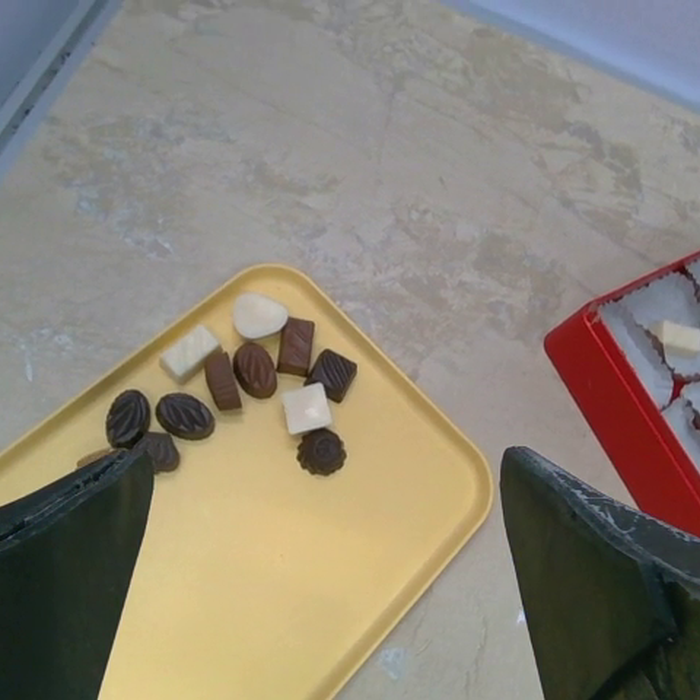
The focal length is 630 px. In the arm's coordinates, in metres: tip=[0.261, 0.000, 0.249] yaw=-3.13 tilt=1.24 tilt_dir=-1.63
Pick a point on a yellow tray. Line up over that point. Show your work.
Yellow tray: at (289, 562)
Going straight down, the gripper lands at: (257, 554)
Error right in the picture ≈ 0.019 m
Error up in the picture ≈ -0.003 m
Picture right, in the arm's axes = (cos(yaw), sin(yaw)) = (cos(-3.13), sin(-3.13)) = (-1.000, -0.012)
Picture up, in the arm's axes = (-sin(yaw), cos(yaw)) = (0.012, -1.000)
Move = error right × picture right + error up × picture up = 0.019 × (-1.000, -0.012) + (-0.003) × (0.012, -1.000) = (-0.019, 0.003) m
Target = tip + move = (0.261, 0.000) + (-0.019, 0.003) = (0.242, 0.003) m
Distance to move = √((-0.019)² + 0.003²) = 0.019 m
Lined up to begin with (within 0.02 m)? 0.019 < 0.02, so yes
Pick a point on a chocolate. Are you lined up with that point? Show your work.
Chocolate: at (185, 419)
Going straight down, the gripper lands at: (257, 554)
Error right in the picture ≈ -0.046 m
Error up in the picture ≈ 0.074 m
Picture right, in the arm's axes = (cos(yaw), sin(yaw)) = (cos(-3.13), sin(-3.13)) = (-1.000, -0.012)
Picture up, in the arm's axes = (-sin(yaw), cos(yaw)) = (0.012, -1.000)
Move = error right × picture right + error up × picture up = -0.046 × (-1.000, -0.012) + 0.074 × (0.012, -1.000) = (0.047, -0.073) m
Target = tip + move = (0.261, 0.000) + (0.047, -0.073) = (0.308, -0.073) m
Distance to move = √(0.047² + (-0.073)²) = 0.087 m
Lined up (within 0.02 m)? 0.087 ≥ 0.02, so no
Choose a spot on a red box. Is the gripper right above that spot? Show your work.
Red box: at (658, 473)
Going straight down, the gripper lands at: (257, 554)
Error right in the picture ≈ 0.246 m
Error up in the picture ≈ 0.051 m
Picture right, in the arm's axes = (cos(yaw), sin(yaw)) = (cos(-3.13), sin(-3.13)) = (-1.000, -0.012)
Picture up, in the arm's axes = (-sin(yaw), cos(yaw)) = (0.012, -1.000)
Move = error right × picture right + error up × picture up = 0.246 × (-1.000, -0.012) + 0.051 × (0.012, -1.000) = (-0.245, -0.054) m
Target = tip + move = (0.261, 0.000) + (-0.245, -0.054) = (0.016, -0.054) m
Distance to move = √((-0.245)² + (-0.054)²) = 0.251 m
Lined up (within 0.02 m)? 0.251 ≥ 0.02, so no
